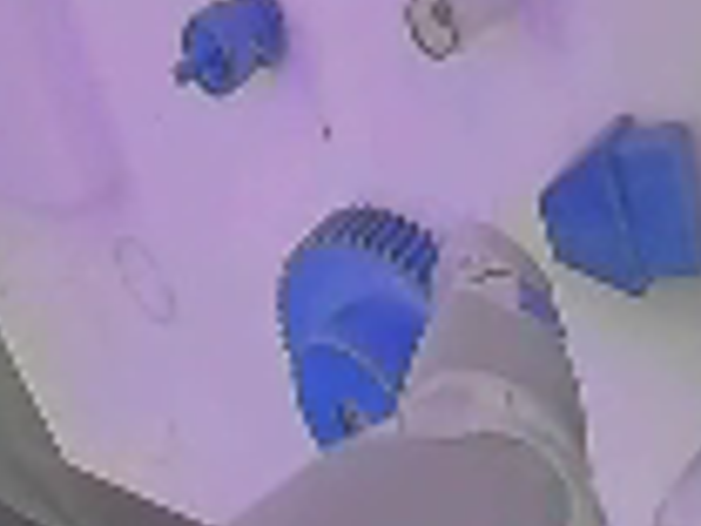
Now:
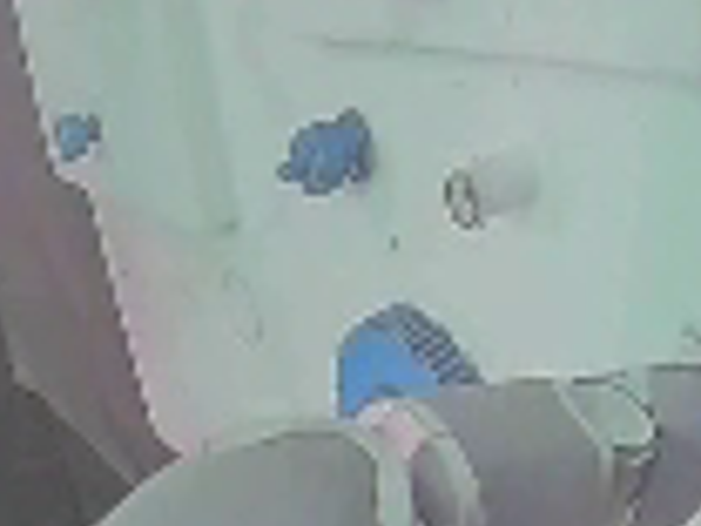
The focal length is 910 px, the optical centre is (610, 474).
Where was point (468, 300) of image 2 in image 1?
[440, 170]
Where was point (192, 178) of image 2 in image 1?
[63, 136]
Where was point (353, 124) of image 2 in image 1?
out of view
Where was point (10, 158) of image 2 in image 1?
out of view
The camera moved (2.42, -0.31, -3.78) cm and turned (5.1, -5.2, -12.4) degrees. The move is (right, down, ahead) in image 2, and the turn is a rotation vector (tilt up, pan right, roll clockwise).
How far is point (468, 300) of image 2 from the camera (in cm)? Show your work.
Match in image 1: (440, 170)
Lens distortion: too large to triangulate
Depth by eye ≈ 19.9 cm
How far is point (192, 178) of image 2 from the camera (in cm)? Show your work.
Match in image 1: (63, 136)
Lens distortion: too large to triangulate
Depth by eye ≈ 24.6 cm
